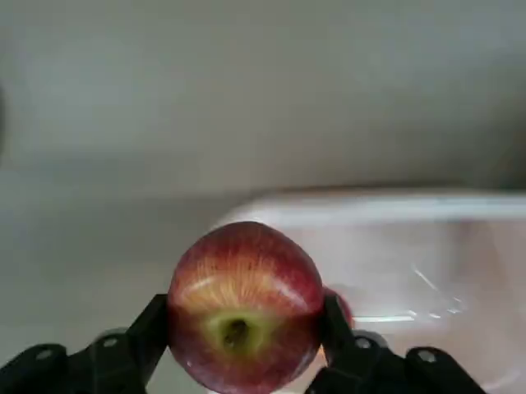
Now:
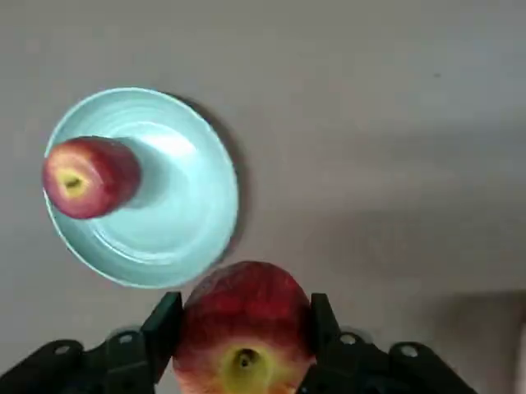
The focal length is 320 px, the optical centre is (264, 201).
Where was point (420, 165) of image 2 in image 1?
[145, 82]
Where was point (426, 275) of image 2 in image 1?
[165, 180]
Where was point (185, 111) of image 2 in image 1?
out of view
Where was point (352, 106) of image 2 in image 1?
[80, 27]
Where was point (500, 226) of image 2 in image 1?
[217, 136]
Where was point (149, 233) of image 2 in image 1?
out of view
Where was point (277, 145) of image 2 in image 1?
[21, 63]
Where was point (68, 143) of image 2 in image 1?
out of view
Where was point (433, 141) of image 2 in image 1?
[152, 61]
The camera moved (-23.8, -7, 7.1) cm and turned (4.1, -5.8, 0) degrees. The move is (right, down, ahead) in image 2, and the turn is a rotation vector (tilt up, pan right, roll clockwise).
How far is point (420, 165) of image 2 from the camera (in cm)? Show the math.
In image 1: (145, 82)
Lens distortion: small
Without the rotation = (145, 82) rotated by (-4.1, 5.8, 0) degrees = (183, 111)
Disparity in x = 183 - 420 = -237 px
Pixels from centre = 183 - 264 = -81 px
Depth = (focal length * move right - pixels from centre * move ahead) / disparity = (320 * (-23.8) - (-81) * 7.1) / (-237) = (-7616 - (-575.1)) / (-237) = -7040.9 / (-237) = 29.7 cm
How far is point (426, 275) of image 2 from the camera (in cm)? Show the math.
In image 1: (165, 180)
Lens distortion: small
Without the rotation = (165, 180) rotated by (-4.1, 5.8, 0) degrees = (200, 203)
Disparity in x = 200 - 426 = -226 px
Pixels from centre = 200 - 264 = -64 px
Depth = (focal length * move right - pixels from centre * move ahead) / disparity = (320 * (-23.8) - (-64) * 7.1) / (-226) = (-7616 - (-454.4)) / (-226) = -7161.6 / (-226) = 31.7 cm
